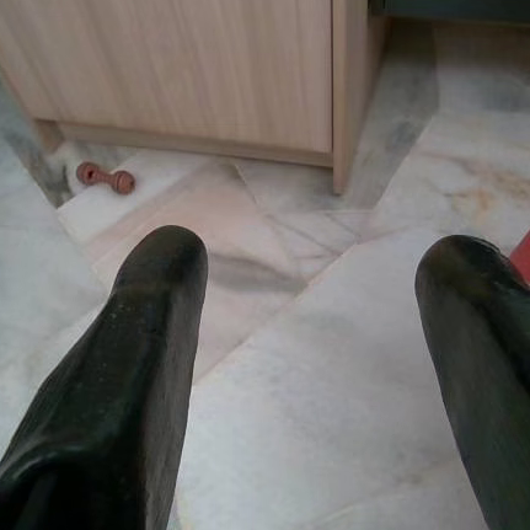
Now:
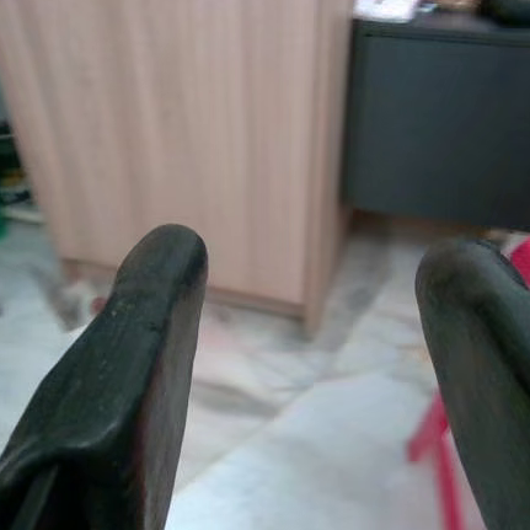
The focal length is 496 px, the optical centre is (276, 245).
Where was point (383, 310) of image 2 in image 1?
[430, 149]
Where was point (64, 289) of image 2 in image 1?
[47, 157]
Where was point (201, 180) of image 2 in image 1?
out of view
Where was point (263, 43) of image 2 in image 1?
out of view
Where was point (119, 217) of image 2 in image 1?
[85, 60]
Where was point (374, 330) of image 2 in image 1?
[418, 176]
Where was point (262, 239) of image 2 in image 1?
[268, 72]
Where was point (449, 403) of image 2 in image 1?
on the gripper
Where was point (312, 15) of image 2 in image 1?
out of view
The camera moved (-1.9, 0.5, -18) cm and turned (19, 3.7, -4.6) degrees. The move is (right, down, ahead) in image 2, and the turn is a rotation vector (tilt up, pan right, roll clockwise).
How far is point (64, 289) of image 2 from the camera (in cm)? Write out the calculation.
Same point in image 1: (47, 157)
Lens distortion: small
With the camera's turn undone = (47, 157) rotated by (-19, -3.7, 4.6) degrees = (11, 303)
Shift in x = 11 − 64 = -53 px
Pixels from centre = 11 − 276 = -265 px
Depth = (focal length × move right − pixels from centre × move ahead) ÷ shift = (496 × (-1.9) − (-265) × (-18)) ÷ (-53) = (-942.4 − 4770) ÷ (-53) = -5712.4 ÷ (-53) = 107.8 cm
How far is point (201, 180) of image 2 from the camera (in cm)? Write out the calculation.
Same point in image 1: out of view, so can't triangulate
Depth by eye ≈ 83.5 cm
